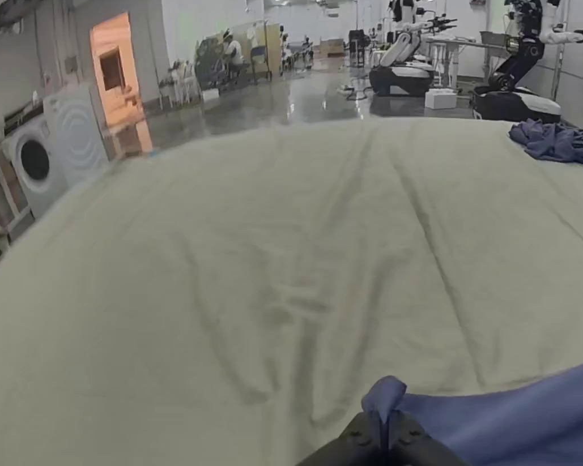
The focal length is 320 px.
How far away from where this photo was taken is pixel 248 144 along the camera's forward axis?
75.2 centimetres

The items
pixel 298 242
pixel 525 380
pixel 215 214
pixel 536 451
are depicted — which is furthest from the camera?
pixel 215 214

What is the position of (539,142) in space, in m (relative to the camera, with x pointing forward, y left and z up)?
(0.514, -0.491, 0.210)

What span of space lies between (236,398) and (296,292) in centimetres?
11.1

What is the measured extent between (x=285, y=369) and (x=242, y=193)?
33.2 centimetres

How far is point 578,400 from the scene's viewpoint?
0.380ft

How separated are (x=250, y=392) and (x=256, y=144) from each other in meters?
0.609

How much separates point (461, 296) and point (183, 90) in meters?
6.839

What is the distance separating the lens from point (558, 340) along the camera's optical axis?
0.177 meters

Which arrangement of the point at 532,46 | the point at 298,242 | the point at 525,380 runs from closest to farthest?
the point at 525,380, the point at 298,242, the point at 532,46

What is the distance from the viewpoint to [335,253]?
326 mm

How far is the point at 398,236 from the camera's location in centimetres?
33.3

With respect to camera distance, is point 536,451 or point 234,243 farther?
point 234,243

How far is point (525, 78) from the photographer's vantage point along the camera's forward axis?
9.636 feet

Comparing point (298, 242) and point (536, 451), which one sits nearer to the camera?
point (536, 451)

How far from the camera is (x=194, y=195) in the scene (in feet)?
1.765

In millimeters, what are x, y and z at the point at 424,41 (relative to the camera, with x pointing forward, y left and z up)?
(3314, -1432, 2419)

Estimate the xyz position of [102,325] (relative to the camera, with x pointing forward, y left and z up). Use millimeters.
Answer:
(306, 209, -88)

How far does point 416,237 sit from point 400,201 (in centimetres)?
8.4

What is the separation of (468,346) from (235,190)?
0.416 m

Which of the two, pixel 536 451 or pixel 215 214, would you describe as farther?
pixel 215 214

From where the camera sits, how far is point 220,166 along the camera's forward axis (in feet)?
2.106

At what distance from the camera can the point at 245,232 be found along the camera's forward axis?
1.300ft
